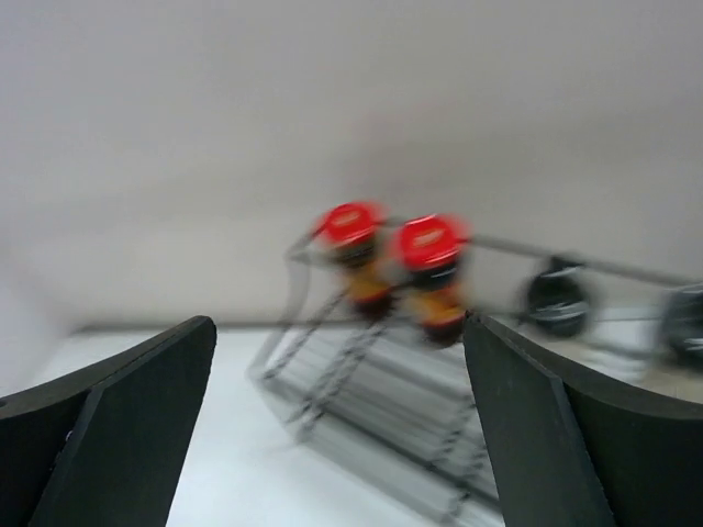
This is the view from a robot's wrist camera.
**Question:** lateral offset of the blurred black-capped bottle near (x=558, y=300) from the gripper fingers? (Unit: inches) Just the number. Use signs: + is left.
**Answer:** -6.3

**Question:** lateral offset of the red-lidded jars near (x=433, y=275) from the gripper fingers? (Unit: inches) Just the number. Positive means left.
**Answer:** -3.0

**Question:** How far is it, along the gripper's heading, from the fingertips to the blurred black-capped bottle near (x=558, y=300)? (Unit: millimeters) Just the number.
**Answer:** 109

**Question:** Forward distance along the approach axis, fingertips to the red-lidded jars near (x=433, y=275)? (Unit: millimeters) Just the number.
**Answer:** 159

